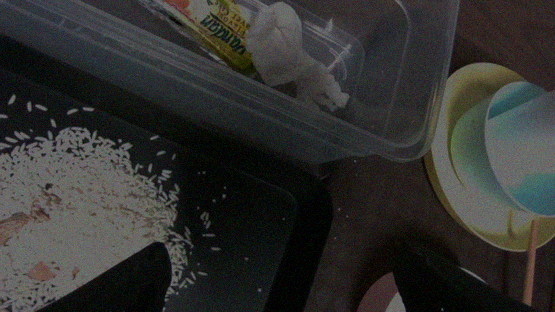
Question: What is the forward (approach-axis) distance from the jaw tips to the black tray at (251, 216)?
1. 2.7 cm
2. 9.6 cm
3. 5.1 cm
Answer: 2

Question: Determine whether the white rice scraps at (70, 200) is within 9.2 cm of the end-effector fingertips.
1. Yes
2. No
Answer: 2

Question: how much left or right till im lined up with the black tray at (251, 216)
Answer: 2.0 cm left.

